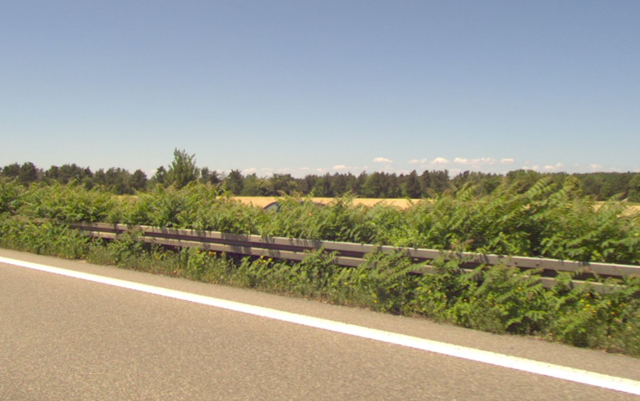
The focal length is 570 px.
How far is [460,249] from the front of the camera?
6.66 metres

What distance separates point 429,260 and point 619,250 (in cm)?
199

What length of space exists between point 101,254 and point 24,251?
110 inches

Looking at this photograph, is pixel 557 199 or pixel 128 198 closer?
pixel 557 199

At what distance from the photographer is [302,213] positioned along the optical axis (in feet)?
28.2

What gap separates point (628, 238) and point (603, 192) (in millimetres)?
634

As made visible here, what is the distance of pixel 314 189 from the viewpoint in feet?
34.3

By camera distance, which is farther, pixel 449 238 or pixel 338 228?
pixel 338 228

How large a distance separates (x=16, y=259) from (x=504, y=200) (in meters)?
9.44

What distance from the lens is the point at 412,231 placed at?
750 centimetres

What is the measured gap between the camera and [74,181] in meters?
13.8

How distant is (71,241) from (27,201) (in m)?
4.53

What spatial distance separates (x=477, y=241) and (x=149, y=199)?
24.8 ft

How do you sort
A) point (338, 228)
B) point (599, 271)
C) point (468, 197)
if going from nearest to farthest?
point (599, 271) → point (468, 197) → point (338, 228)

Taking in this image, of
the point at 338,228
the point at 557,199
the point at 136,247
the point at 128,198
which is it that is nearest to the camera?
the point at 557,199

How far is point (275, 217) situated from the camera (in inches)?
369

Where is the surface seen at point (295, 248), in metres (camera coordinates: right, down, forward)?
(-0.36, 0.66, 8.21)

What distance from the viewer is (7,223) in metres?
12.8

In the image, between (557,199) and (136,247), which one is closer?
(557,199)

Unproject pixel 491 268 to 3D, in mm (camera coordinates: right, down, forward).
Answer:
(1864, 720, 6384)

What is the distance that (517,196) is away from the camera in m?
7.74

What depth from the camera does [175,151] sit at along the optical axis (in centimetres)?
4643

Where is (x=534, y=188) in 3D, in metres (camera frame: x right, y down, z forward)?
(2.43, -0.14, 6.65)
